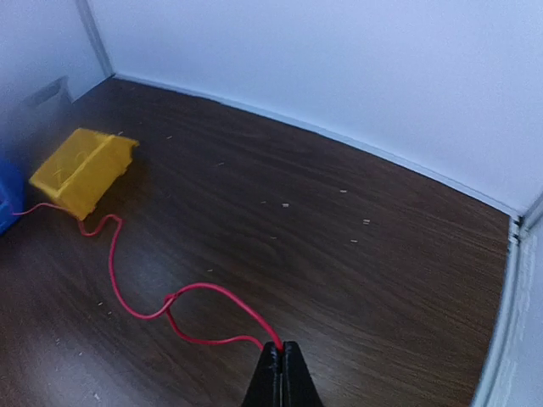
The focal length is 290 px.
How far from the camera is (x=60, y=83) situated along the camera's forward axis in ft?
1.744

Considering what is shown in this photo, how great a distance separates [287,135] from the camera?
49.3 cm

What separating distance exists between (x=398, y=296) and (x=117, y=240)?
389mm

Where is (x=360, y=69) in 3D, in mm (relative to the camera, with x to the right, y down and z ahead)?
(127, -199, 391)

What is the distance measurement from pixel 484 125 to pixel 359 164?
20.7 cm

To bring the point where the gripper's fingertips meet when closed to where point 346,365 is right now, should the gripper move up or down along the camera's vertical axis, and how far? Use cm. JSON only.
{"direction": "down", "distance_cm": 11.8}

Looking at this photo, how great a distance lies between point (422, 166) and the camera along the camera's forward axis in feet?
1.416

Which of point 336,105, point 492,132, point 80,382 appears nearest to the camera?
point 80,382

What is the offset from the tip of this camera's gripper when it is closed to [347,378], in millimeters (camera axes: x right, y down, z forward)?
(73, 130, 163)

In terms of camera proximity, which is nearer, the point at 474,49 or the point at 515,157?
the point at 474,49

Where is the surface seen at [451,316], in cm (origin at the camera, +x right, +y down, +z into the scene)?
(21.0, 13.7, 28.0)

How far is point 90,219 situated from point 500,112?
642 mm

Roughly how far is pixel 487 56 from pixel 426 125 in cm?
14.8

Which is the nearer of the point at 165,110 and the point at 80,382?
the point at 80,382

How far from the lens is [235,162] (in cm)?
46.0

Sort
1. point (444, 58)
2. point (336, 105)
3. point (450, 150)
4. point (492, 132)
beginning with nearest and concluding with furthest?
point (444, 58) < point (492, 132) < point (450, 150) < point (336, 105)

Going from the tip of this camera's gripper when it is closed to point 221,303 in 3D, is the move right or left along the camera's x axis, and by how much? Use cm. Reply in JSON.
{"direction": "left", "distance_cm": 6.4}

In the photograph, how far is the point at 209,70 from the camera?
57.5 cm

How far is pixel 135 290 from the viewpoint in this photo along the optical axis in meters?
0.331

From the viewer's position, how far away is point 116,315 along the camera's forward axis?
1.016ft

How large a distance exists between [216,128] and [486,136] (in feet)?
1.502

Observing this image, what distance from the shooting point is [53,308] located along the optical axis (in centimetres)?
31.2

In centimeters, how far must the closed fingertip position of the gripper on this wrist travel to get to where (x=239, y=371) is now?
22.0

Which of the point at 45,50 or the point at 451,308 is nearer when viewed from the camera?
the point at 451,308

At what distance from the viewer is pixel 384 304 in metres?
0.301

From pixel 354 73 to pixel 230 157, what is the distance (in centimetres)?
24.0

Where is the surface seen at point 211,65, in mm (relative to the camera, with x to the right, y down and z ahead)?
(-137, -291, 559)
